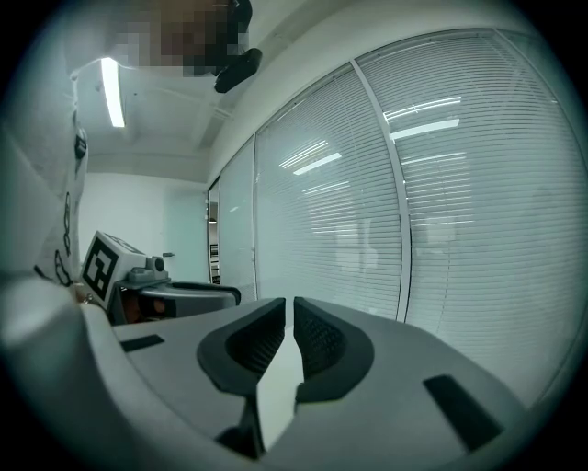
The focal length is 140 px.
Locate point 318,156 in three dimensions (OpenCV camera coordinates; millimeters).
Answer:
(142, -446, 761)

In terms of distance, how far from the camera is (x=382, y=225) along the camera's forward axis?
538 mm

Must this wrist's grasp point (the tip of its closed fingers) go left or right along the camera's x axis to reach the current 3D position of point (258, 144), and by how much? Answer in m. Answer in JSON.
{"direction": "left", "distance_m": 0.345}

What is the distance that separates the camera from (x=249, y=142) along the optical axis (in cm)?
133.5

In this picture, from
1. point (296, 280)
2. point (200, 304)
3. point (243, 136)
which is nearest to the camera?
point (200, 304)

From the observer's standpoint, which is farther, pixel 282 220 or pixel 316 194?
pixel 282 220

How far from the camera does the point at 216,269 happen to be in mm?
2624

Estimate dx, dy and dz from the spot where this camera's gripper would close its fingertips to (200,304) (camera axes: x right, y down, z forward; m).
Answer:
(-0.086, 0.019, 0.007)

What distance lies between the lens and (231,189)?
1.598 meters

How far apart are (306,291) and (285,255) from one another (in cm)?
27.8

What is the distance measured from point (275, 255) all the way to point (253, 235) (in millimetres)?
325

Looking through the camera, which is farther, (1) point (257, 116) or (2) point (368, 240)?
(1) point (257, 116)

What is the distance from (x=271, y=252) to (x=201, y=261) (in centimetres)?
229.8

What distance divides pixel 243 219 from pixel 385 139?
1.286 m

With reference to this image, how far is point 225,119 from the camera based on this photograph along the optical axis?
74.69 inches

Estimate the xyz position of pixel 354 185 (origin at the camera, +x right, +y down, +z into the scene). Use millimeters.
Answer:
(289, -225, 624)

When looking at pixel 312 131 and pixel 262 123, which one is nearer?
pixel 312 131

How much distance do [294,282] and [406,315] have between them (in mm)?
651

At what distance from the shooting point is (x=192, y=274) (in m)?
2.354

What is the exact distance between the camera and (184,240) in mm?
2299

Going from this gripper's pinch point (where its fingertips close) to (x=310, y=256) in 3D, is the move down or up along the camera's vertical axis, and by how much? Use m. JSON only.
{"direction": "down", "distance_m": 0.090}

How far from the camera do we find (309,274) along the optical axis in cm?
80.8

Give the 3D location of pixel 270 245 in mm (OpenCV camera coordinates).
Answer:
(-184, 102, 1053)

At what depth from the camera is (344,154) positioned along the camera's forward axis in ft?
2.128

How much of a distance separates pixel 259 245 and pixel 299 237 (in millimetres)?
446

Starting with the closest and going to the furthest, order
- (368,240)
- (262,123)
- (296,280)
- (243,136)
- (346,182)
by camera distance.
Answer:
(368,240) → (346,182) → (296,280) → (262,123) → (243,136)

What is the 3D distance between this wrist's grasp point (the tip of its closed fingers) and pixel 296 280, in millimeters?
813
